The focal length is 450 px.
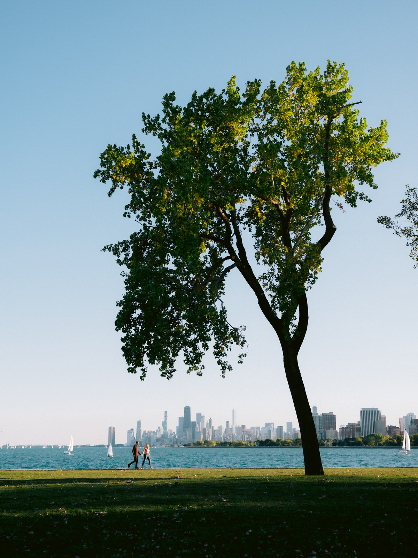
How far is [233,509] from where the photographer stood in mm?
12805

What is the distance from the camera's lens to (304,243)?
85.9 ft

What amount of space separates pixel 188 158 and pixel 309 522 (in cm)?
1706

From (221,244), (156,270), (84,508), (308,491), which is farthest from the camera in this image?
(221,244)

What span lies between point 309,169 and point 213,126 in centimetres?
639

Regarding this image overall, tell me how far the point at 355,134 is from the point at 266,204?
20.4 ft

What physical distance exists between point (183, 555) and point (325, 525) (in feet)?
12.6

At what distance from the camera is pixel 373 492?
15570 mm

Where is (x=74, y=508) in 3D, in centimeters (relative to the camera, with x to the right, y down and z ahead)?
(-382, 651, 1291)

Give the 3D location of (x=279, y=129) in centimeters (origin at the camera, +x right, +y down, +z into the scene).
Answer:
(409, -870, 2650)

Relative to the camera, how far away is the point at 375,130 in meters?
25.6

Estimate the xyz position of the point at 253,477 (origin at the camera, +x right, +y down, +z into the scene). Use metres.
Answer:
(2.20, 9.76, 22.33)

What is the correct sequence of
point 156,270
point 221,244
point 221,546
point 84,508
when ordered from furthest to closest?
1. point 221,244
2. point 156,270
3. point 84,508
4. point 221,546

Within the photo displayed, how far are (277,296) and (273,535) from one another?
14.5 m

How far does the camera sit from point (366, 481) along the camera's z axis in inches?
766

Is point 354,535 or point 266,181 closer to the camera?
point 354,535

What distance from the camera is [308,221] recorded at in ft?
86.4

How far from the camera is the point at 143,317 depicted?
23484mm

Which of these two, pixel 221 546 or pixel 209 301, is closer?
pixel 221 546

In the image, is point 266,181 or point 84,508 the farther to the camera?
point 266,181

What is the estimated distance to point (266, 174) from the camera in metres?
24.9

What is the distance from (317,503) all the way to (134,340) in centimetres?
1226

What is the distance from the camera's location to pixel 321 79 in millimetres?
26531
